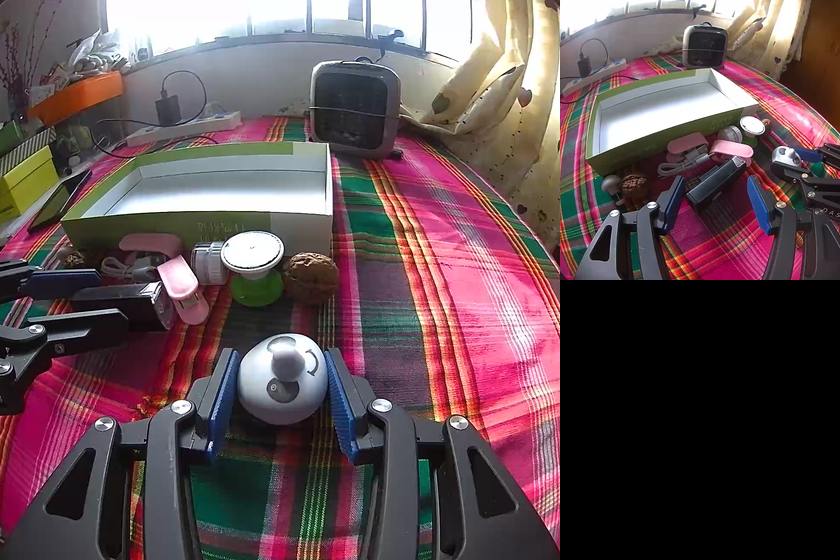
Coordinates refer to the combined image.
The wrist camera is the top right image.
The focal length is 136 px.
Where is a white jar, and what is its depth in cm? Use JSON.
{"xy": [730, 134], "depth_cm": 15.7}
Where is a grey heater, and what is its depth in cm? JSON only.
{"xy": [705, 49], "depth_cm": 28.5}
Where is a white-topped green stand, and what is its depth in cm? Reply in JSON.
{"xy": [751, 126], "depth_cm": 16.2}
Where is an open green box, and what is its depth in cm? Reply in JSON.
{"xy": [663, 139], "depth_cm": 13.7}
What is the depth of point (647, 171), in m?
0.13
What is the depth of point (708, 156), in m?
0.14
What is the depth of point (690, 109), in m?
0.21
